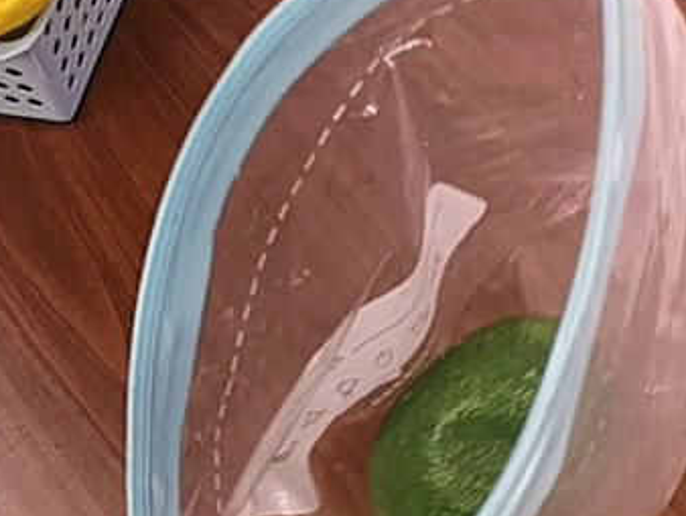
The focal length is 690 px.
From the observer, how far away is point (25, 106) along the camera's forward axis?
1.099ft

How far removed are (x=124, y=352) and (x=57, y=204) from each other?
0.089m

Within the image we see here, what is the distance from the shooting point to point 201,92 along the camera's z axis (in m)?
0.363

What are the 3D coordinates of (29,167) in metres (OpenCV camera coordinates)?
(-0.168, -0.050, 0.342)

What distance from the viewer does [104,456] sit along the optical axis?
295mm

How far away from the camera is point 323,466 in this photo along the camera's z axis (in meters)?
0.298

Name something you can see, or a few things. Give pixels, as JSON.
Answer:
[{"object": "zip-top bag", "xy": [427, 261]}]

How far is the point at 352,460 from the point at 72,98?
0.232m

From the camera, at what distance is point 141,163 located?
346 millimetres

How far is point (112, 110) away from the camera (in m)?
0.356

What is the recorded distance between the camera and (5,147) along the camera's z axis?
345 millimetres

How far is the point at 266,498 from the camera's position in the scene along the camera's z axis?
11.48 inches

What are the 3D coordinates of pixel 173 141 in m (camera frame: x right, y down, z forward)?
(-0.088, -0.062, 0.351)
